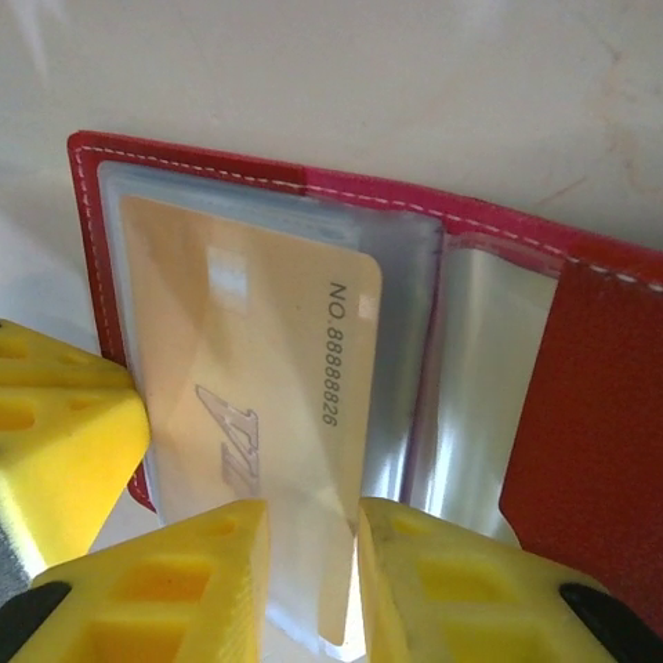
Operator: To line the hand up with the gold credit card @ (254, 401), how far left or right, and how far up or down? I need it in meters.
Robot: 0.011 m to the left, then 0.019 m up
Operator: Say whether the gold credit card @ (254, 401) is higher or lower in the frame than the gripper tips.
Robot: higher
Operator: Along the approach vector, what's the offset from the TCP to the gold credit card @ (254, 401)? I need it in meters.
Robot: 0.011 m
